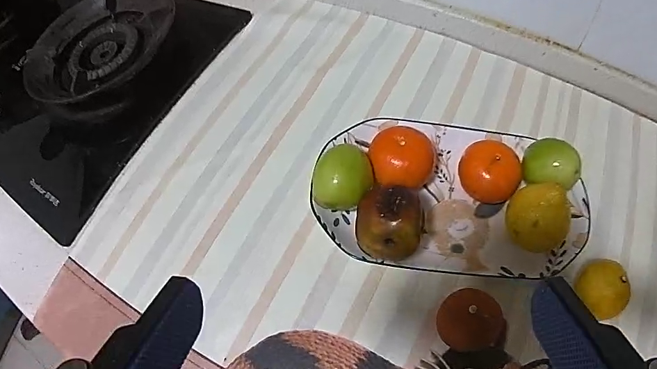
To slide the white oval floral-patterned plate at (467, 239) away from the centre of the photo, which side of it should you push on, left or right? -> Left
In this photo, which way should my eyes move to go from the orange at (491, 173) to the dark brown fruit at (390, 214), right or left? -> Left
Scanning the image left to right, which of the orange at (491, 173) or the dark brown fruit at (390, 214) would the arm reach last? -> The orange
